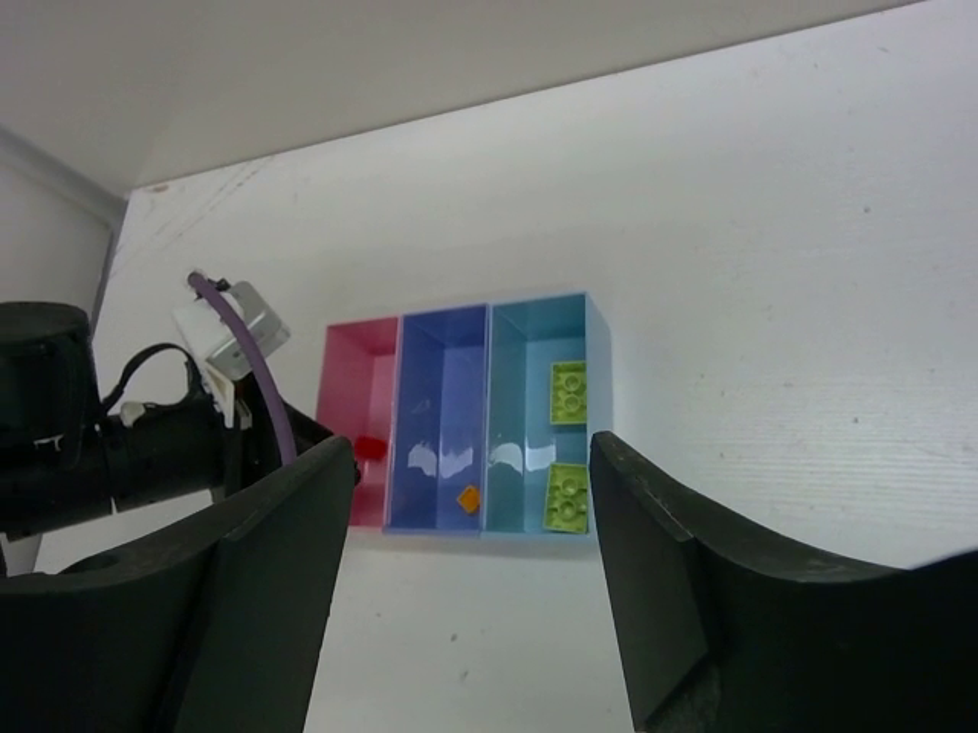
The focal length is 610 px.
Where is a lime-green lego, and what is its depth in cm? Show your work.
Position in the image: (566, 515)
Edge pixels: (566, 464), (566, 532)
Apparent size = 532 - 464 = 68 px
Physical size ≈ 4.7 cm
Distance = focal length * physical size / apparent size = 610 * 4.7 / 68 = 42.2 cm
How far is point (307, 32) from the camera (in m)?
0.52
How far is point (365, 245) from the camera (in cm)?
60.5
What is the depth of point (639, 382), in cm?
45.7
